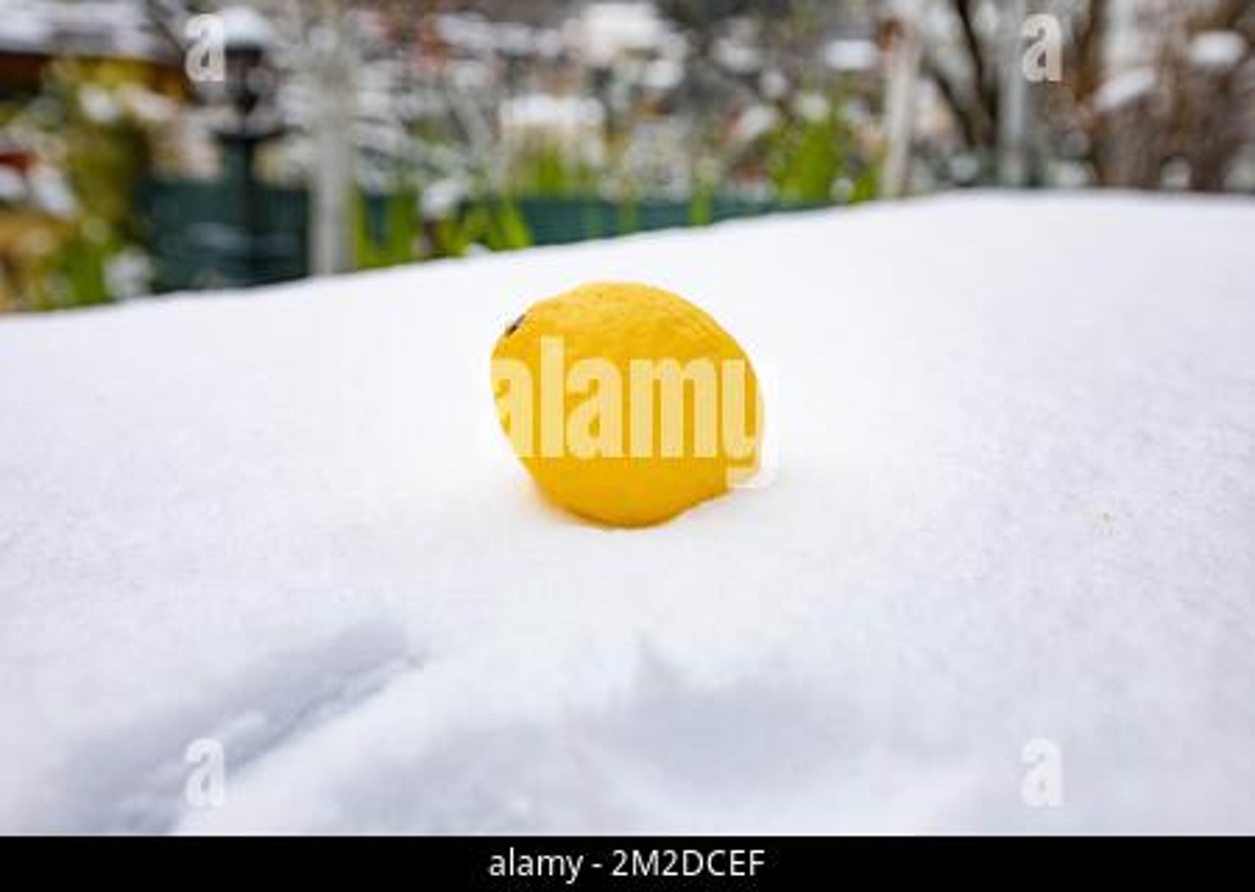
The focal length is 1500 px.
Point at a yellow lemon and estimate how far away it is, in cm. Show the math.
Position in the image: (626, 402)
Edges: (495, 349), (757, 458)
Apparent size = sqrt((757 - 495)^2 + (458 - 349)^2) = 284 px
Real size: about 7.8 cm
Depth = focal length * real size / apparent size = 1500 * 7.8 / 284 = 41.2 cm
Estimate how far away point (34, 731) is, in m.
0.371
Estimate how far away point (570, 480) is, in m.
0.416
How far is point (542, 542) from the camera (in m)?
0.413
